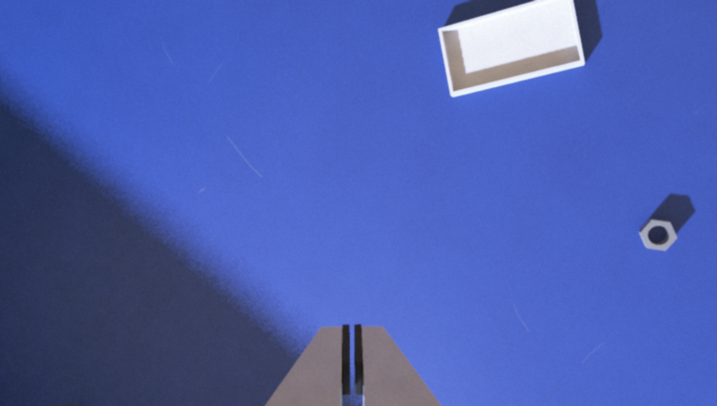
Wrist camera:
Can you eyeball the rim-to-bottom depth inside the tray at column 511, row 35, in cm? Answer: 0.8
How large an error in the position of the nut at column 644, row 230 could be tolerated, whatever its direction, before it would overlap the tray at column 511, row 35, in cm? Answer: 11.4
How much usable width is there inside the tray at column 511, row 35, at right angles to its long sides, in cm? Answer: 4.5
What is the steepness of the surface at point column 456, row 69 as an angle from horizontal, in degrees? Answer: 1
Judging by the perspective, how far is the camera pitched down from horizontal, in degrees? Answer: 70
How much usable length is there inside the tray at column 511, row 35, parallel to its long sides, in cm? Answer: 8.8
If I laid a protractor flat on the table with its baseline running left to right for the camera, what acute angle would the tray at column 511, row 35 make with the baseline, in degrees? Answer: 11
